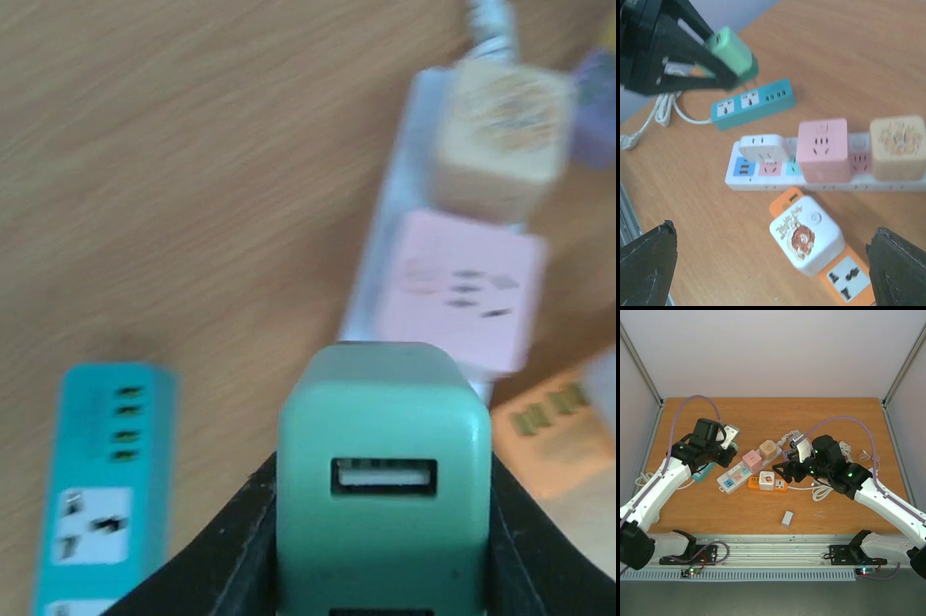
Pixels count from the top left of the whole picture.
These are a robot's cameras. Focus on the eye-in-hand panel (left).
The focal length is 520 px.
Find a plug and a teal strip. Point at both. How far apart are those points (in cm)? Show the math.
Plug: at (383, 464), depth ≈ 6.4 cm
Teal strip: at (98, 490), depth ≈ 25.0 cm
Difference in the image plane ≈ 15.6 cm
Depth difference = 25.0 - 6.4 = 18.6 cm
Distance = sqrt(difference in the image plane^2 + depth difference^2) = sqrt(15.6^2 + 18.6^2) = 24.3 cm
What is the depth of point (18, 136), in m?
0.33
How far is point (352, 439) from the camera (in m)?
0.06
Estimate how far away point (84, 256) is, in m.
0.31
